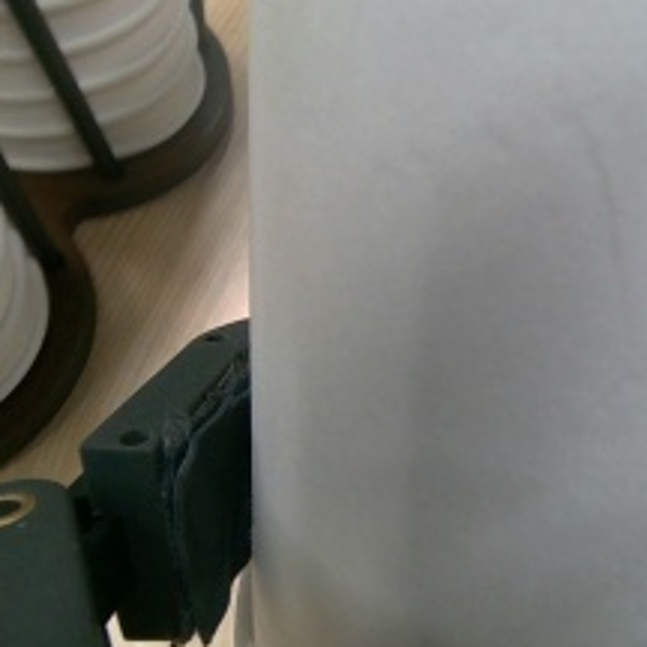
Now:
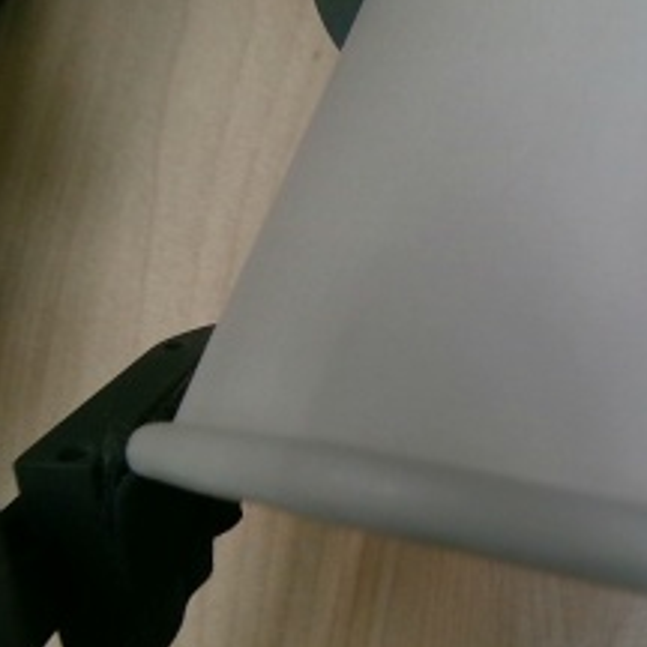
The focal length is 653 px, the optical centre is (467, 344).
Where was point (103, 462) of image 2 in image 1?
on the gripper
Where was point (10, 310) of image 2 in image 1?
[157, 356]
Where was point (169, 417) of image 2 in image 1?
on the gripper
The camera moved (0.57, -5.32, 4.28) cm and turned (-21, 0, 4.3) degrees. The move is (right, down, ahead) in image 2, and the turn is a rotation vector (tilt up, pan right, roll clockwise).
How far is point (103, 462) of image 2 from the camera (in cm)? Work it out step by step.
Same point in image 1: it moves with the camera, so can't triangulate
Depth: about 6.7 cm
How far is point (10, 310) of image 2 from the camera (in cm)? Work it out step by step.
Same point in image 1: (157, 356)
Lens distortion: small
Corrected for the turn = (157, 356) rotated by (21, 0, -4.3) degrees = (132, 133)
Parallax in y = 133 - 310 = -177 px
Pixels from centre = 133 - 344 = -211 px
Depth = (focal length * move down - pixels from centre * move ahead) / parallax = (653 * (-5.32) - (-211) * 4.28) / (-177) = (-3473.96 - (-903.08)) / (-177) = -2570.88 / (-177) = 14.5 cm
